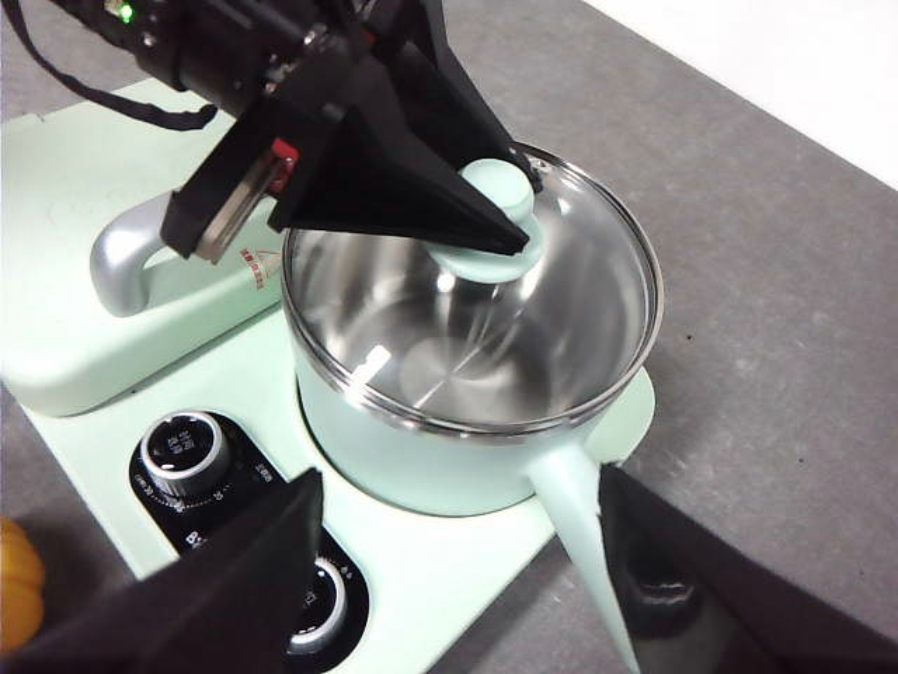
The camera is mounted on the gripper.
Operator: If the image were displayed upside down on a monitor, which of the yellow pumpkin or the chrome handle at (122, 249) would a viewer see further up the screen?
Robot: The yellow pumpkin
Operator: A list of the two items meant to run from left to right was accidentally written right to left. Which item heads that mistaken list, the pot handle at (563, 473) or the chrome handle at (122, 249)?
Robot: The pot handle
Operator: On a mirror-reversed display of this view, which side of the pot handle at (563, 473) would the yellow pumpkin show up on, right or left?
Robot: Right
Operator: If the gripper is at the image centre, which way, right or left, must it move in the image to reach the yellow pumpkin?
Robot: Left
